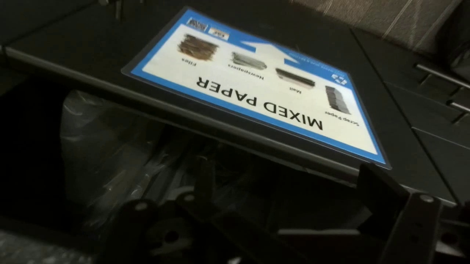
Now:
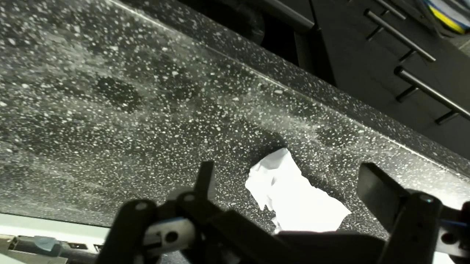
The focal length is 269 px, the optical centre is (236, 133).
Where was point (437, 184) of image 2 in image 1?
out of view
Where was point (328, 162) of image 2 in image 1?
out of view
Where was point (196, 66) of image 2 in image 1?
out of view
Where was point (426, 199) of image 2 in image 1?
on the gripper
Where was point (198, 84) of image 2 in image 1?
out of view
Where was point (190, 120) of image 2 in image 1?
out of view
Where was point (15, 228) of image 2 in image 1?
out of view
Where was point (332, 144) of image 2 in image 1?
out of view
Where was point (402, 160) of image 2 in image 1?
out of view
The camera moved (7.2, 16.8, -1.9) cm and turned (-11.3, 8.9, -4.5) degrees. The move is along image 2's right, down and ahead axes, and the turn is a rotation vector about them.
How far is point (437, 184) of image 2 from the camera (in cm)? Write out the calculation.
In image 1: out of view, so can't triangulate
Depth by eye: about 27.7 cm
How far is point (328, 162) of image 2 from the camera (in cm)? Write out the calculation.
In image 1: out of view, so can't triangulate
Depth by eye: about 25.9 cm
